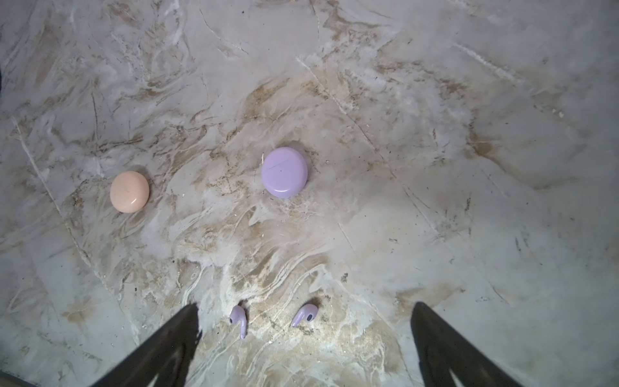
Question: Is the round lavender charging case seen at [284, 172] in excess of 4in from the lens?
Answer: yep

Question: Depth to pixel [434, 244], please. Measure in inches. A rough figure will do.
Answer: 8in

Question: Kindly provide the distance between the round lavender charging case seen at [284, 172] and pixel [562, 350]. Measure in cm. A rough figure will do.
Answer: 27cm

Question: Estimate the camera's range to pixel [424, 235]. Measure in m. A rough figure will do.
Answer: 0.20m

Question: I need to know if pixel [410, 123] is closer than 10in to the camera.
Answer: yep

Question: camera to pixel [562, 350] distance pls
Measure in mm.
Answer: 173mm

